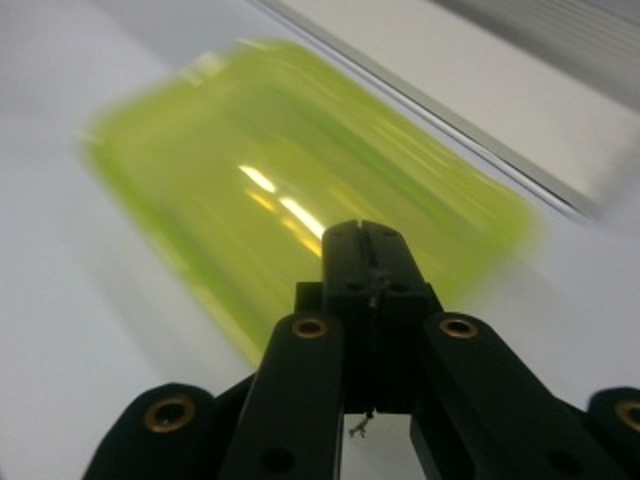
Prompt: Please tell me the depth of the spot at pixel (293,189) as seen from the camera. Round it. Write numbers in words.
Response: Twenty-two centimetres.

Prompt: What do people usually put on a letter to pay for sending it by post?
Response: A postage stamp

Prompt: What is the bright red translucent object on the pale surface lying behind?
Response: The translucent object behind the gripper is yellow-green, not red.

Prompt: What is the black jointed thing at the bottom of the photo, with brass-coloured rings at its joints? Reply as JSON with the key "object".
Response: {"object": "gripper"}

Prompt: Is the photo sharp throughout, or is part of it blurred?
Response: Much of the scene is blurred, while the gripper in the foreground is fairly sharp.

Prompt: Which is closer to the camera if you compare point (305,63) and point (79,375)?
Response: Point (79,375).

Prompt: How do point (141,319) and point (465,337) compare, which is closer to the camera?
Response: Point (465,337).

